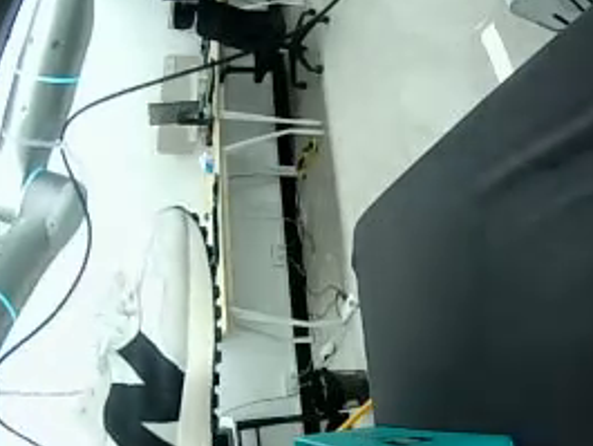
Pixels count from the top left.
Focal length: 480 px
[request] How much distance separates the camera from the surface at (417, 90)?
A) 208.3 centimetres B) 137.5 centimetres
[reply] A
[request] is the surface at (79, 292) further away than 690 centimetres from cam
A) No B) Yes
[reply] A
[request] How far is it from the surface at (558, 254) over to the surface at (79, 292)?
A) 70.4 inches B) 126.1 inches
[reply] B
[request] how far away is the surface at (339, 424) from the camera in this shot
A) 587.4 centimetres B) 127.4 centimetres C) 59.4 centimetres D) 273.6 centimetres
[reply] D
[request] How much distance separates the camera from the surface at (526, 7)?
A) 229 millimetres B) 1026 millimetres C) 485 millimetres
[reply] B
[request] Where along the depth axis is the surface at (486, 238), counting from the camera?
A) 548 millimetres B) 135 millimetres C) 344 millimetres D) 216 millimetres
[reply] A
